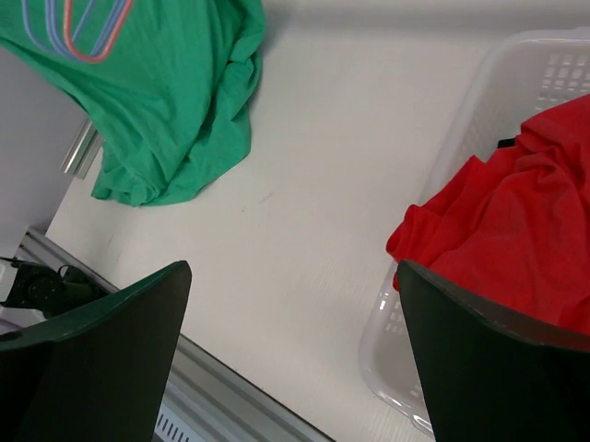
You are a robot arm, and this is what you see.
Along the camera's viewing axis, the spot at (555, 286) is 22.9 centimetres out.
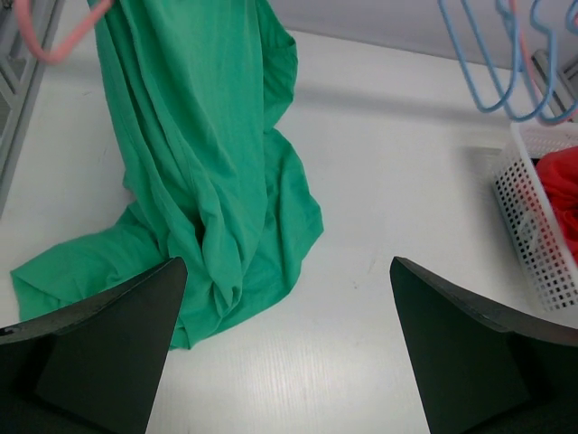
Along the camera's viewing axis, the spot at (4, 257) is 38.3 centimetres out.
